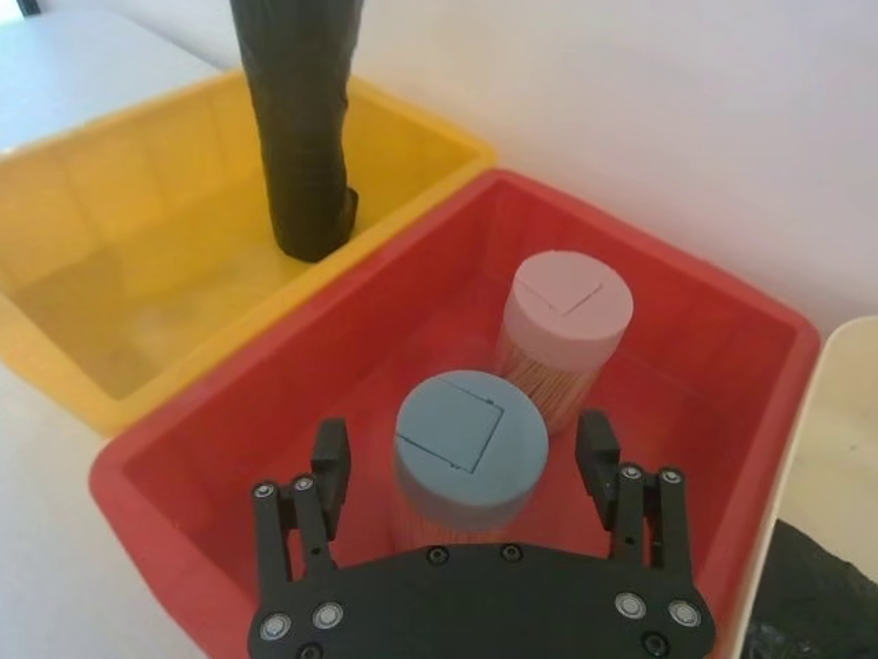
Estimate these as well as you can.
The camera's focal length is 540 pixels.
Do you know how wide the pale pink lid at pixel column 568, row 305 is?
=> 45mm.
